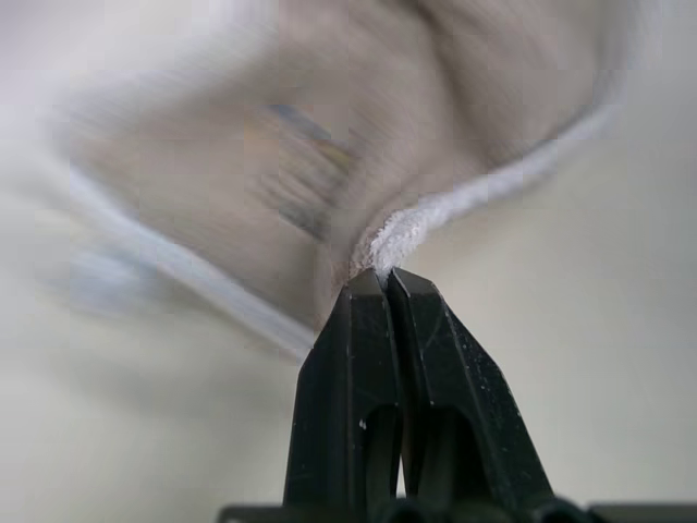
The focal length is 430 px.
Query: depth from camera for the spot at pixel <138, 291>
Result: 0.145 metres
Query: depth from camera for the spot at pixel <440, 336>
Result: 0.069 metres
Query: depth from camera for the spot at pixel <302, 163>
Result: 0.148 metres
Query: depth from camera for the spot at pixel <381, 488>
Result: 0.063 metres
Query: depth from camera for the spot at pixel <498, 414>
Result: 0.061 metres
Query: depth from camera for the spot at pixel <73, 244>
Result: 0.153 metres
